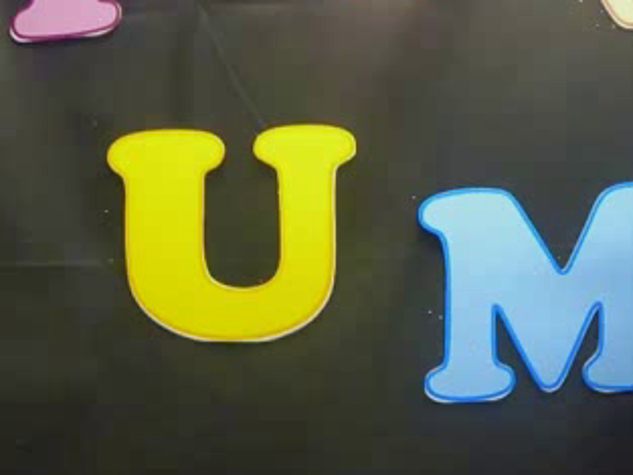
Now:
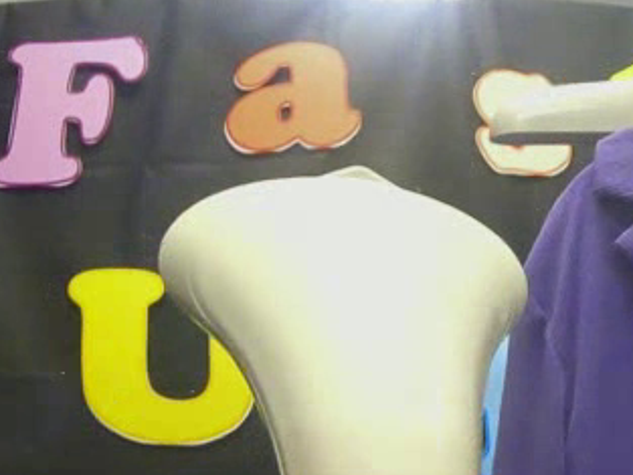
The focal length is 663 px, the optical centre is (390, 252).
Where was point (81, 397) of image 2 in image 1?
[126, 287]
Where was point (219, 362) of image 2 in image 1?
[292, 241]
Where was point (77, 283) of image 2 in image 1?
[119, 150]
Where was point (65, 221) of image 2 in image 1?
[102, 75]
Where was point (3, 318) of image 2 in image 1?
[29, 195]
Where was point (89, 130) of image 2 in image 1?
out of view
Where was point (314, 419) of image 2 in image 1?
moved
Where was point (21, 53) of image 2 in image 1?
out of view
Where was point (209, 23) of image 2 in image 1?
out of view
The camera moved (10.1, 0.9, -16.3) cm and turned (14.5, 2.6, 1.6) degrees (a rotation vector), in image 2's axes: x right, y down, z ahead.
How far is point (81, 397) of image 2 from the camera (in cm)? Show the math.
Same point in image 1: (126, 287)
Lens distortion: too large to triangulate
Estimated depth ~ 90.0 cm
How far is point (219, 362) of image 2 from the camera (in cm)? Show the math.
Same point in image 1: (292, 241)
Lens distortion: too large to triangulate
Estimated depth ~ 97.6 cm
